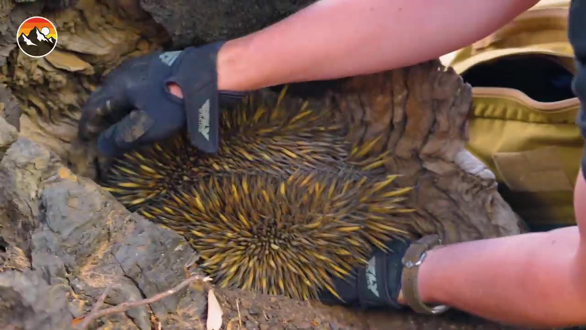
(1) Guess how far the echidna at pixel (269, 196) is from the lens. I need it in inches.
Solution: approx. 40.5 inches
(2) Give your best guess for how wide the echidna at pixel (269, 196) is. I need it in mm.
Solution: approx. 258 millimeters
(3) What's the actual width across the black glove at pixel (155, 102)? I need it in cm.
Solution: approx. 10.2 centimeters
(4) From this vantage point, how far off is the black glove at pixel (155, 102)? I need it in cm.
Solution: approx. 97.8 centimeters
